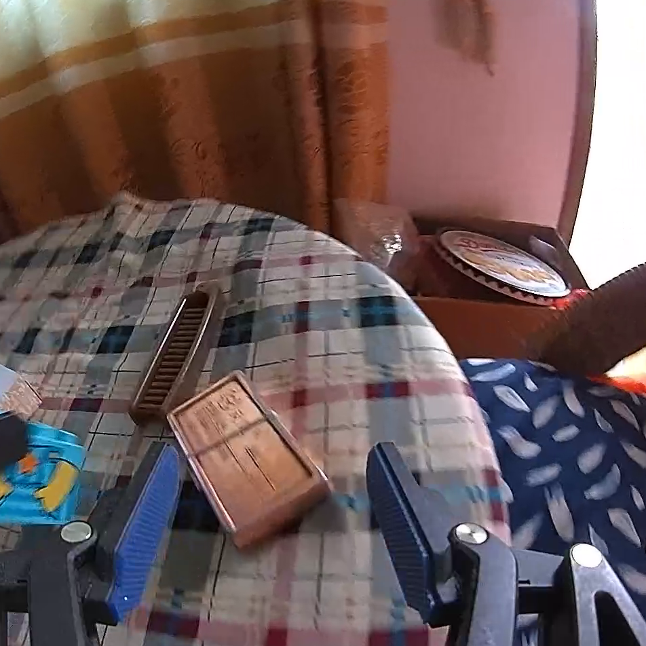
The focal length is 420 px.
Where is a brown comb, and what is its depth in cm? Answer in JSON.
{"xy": [173, 357], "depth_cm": 21.5}
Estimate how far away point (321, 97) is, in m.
0.484
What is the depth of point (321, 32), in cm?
41.9
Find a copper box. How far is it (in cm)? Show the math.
Pixel: (248, 463)
Opposite edges: (201, 487), (288, 431)
Apparent size = √((288 - 201)² + (487 - 431)²) = 103 px
True size ≈ 4.1 cm
Depth = focal length · true size / apparent size = 420 · 4.1 / 103 = 16.7 cm
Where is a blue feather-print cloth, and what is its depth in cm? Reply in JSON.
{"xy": [604, 486], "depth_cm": 18.2}
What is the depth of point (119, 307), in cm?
27.6
